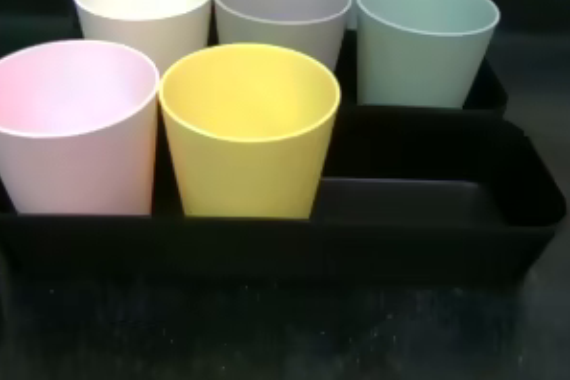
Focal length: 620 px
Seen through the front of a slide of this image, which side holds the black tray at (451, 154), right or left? right
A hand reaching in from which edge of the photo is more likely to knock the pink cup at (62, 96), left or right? left
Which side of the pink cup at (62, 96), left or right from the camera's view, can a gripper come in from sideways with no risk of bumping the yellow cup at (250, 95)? left
